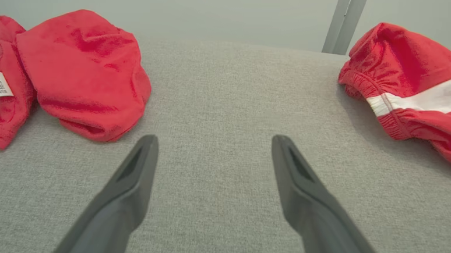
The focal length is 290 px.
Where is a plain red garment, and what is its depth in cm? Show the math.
Position in the image: (80, 52)
Edge pixels: (37, 98), (140, 55)
Size in the image = √((140 − 37)² + (98 − 55)²) = 112 px
Physical size ≈ 11.9 cm
Depth = focal length × physical size / size in the image = 290 × 11.9 / 112 = 30.8 cm
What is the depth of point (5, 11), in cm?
80.1
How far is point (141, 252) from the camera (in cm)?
19.8
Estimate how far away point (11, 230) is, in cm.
19.9
